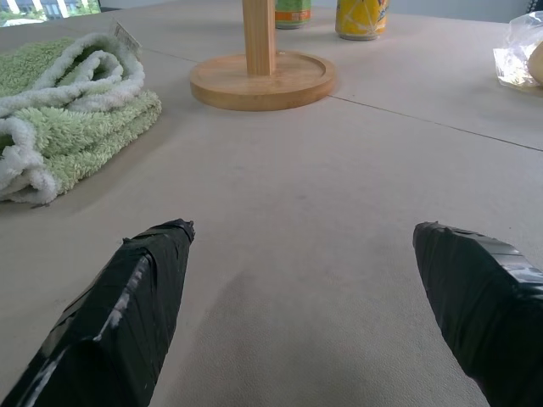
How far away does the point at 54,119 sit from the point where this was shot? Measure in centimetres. 16.1 cm
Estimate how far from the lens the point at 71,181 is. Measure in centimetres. 17.5 cm
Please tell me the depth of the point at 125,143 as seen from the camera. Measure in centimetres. 21.0 cm
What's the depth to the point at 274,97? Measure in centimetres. 25.0 cm
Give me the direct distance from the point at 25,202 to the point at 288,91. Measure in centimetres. 18.1 cm
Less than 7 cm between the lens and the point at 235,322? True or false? False
